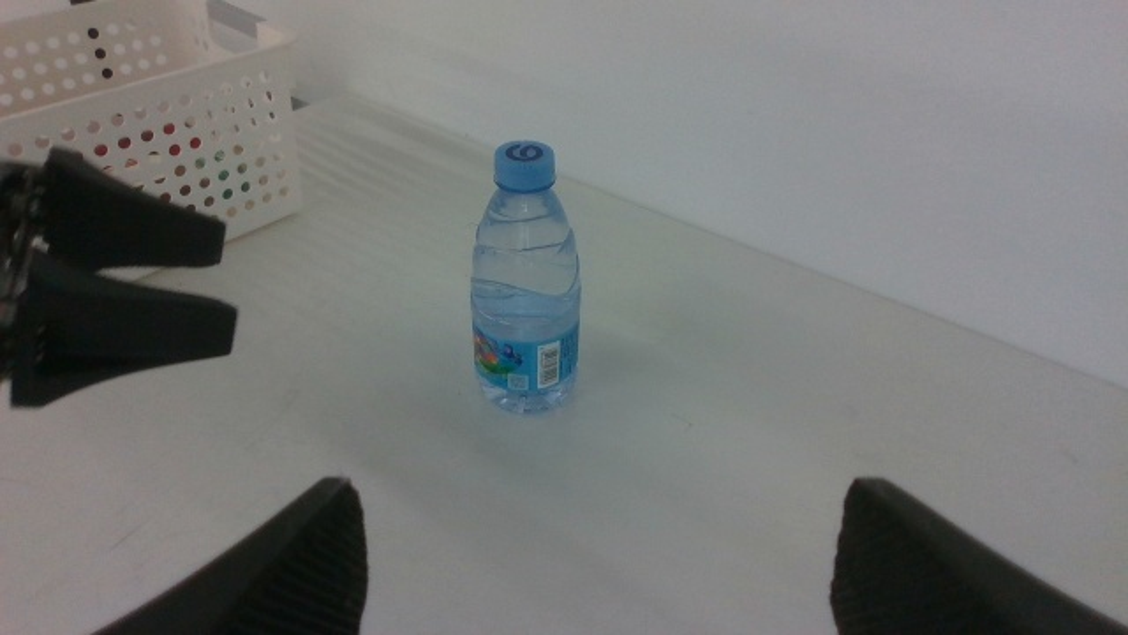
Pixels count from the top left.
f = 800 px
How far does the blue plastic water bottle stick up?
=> about 6.6 in
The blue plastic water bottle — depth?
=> about 17.1 in
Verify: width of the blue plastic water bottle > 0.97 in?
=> yep
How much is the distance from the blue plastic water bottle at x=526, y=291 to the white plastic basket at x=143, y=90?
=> about 11.9 in
